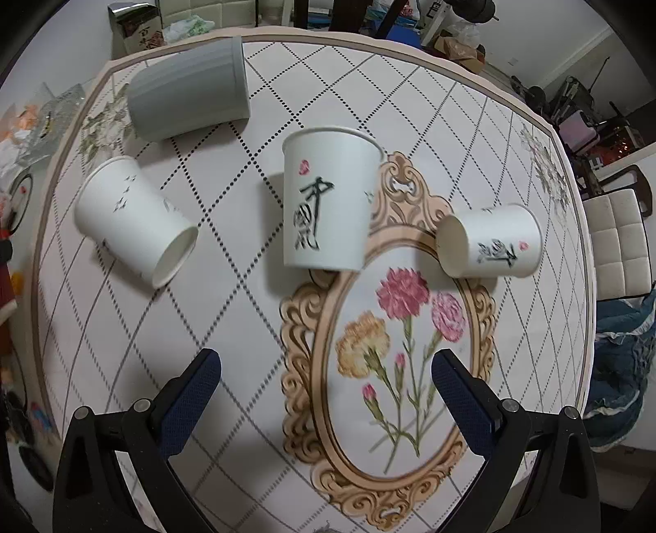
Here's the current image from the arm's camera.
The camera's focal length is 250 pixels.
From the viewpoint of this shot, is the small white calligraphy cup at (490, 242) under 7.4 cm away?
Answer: No.
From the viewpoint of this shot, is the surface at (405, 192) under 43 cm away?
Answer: Yes.
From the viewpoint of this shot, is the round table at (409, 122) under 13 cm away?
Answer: No.
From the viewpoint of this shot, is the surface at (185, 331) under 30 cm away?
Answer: Yes.
